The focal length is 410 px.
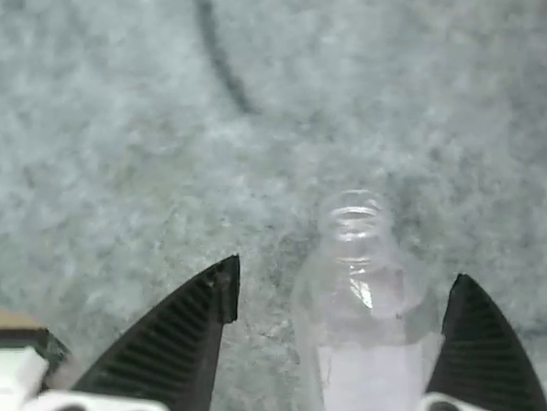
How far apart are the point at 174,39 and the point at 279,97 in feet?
0.104

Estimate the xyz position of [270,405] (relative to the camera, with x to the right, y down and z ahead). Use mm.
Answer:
(-1, 81, 169)

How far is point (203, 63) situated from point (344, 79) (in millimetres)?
39

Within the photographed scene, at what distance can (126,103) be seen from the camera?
11.9 centimetres

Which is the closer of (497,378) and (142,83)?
(497,378)

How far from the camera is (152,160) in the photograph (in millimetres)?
126

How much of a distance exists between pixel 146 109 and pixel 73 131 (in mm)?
23

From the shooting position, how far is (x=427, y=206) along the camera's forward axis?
130 mm

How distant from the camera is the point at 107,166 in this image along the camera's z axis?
0.127 meters

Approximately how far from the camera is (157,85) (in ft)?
0.382

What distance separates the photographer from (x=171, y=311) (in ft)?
0.344

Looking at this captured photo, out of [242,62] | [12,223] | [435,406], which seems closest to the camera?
[435,406]

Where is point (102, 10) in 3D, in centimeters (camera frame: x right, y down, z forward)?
(-4.5, -5.1, 10.9)

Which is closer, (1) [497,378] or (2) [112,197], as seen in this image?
(1) [497,378]

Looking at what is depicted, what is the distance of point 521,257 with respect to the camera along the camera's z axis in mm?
137

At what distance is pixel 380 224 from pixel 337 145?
1.20 inches

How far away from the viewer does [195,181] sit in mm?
128
